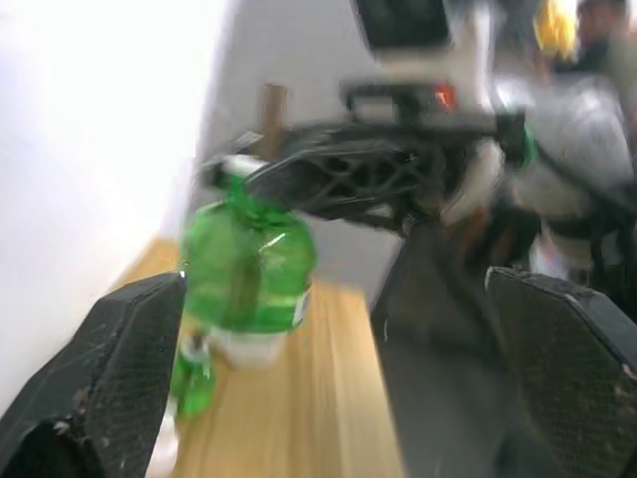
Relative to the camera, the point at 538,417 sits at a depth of 3.1 in.
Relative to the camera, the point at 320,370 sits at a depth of 16.8 in.
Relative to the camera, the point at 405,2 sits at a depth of 6.5 in.
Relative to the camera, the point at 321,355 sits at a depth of 17.6 in.
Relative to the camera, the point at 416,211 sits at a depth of 6.8 in.
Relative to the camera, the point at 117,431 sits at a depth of 2.5 in.
